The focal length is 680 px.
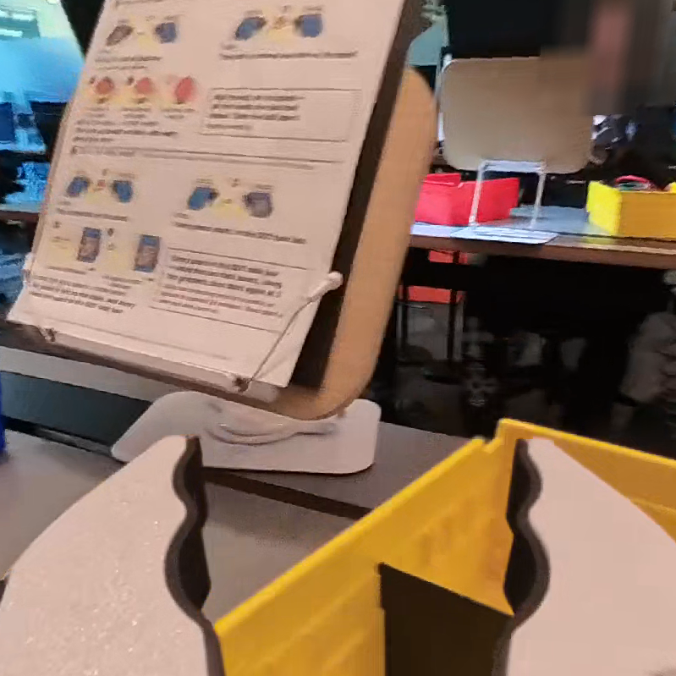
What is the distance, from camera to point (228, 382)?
456 millimetres

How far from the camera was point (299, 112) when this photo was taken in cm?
50.6

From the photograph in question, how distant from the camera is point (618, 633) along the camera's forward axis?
76 mm

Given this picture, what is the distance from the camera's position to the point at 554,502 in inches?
4.03

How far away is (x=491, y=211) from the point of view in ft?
6.316

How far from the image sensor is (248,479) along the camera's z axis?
0.543m

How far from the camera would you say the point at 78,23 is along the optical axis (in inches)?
81.66
